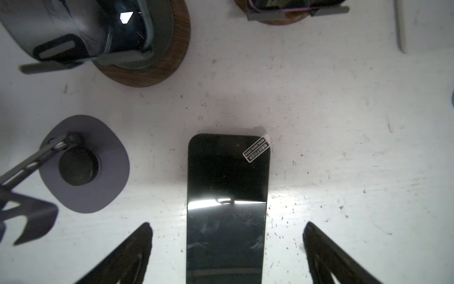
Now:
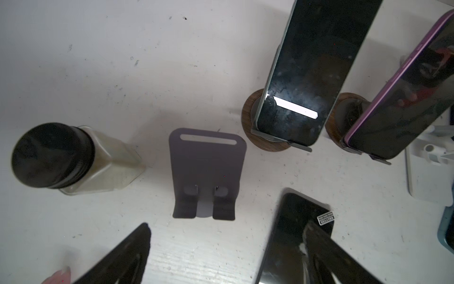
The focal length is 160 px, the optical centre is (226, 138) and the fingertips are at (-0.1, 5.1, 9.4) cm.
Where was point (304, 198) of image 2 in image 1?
[220, 135]
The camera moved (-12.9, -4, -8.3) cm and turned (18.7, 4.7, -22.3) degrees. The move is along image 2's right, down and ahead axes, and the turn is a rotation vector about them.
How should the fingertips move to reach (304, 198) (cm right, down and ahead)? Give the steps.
Match in image 1: (220, 135)
Lens distortion: small
Corrected for the turn = (220, 135) rotated by (-18.7, -4.7, 22.3) degrees = (198, 183)
Parallax in x = 198 - 304 = -106 px
Pixels from centre = 198 - 226 = -28 px
Depth = (focal length * move right - pixels from centre * move ahead) / parallax = (160 * (-12.9) - (-28) * (-8.3)) / (-106) = (-2064 - 232.4) / (-106) = -2296.4 / (-106) = 21.7 cm
Right of the camera ≈ 10.6 cm
Down from the camera ≈ 7.7 cm
Offset = (right, down, depth) - fingertips = (10.6, 7.7, 21.7) - (-0.1, 5.1, 9.4) = (10.7, 2.6, 12.3) cm
Is that point where the fingertips would close? no
